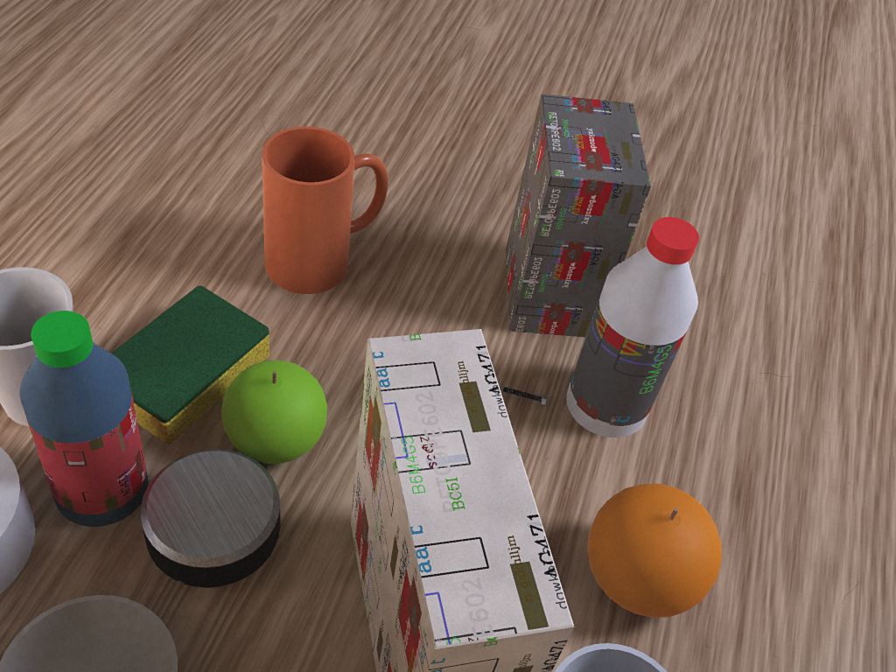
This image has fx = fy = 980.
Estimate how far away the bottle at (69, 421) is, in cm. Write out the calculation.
Physical size ≈ 5.8 cm
Opposite edges: (32, 434), (132, 401)
Size in pixels = sqrt((132 - 32)^2 + (434 - 401)^2) = 105 px
Distance from the camera = focal length * physical size / size in pixels = 980 * 5.8 / 105 = 54.1 cm
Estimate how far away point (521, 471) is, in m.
0.470
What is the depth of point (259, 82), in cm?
96.2
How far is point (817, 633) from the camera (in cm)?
64.4
